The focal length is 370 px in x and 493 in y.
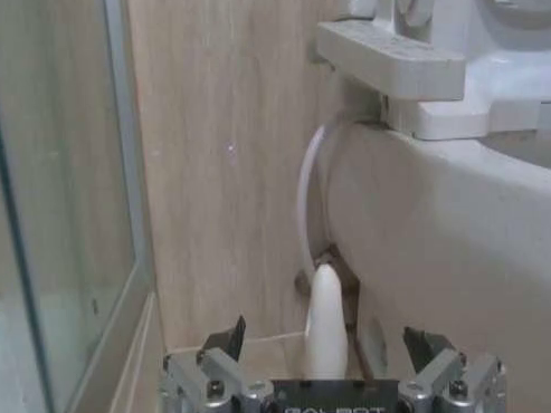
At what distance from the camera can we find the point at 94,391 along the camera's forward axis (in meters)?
0.524

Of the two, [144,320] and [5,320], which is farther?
[144,320]

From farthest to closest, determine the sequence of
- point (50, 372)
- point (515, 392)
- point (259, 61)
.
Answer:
point (259, 61) → point (50, 372) → point (515, 392)

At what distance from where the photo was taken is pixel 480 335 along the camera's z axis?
0.314 meters

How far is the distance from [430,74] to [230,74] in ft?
1.607

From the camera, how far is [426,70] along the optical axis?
0.264 metres

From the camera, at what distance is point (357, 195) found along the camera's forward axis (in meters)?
0.534

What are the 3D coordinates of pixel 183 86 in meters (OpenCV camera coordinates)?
(-0.167, -0.165, 0.695)

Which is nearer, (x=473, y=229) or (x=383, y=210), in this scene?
(x=473, y=229)

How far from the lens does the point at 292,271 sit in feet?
2.543

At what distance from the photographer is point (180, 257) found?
72.8 cm

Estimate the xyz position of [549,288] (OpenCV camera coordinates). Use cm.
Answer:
(20.7, 4.7, 25.4)

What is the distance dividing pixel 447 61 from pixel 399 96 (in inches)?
1.59

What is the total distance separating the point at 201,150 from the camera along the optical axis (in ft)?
2.324

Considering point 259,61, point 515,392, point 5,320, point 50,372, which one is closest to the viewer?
point 515,392

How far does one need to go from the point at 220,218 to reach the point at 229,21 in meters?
0.276

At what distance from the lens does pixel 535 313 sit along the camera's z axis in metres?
0.265

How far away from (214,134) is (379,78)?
45.9cm

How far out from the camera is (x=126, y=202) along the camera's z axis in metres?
0.701

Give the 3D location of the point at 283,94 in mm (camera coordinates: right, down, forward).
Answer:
(15, -163, 716)

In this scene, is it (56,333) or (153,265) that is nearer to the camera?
(56,333)

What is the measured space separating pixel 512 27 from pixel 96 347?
67.6 centimetres

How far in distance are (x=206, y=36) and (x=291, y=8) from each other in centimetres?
16.3
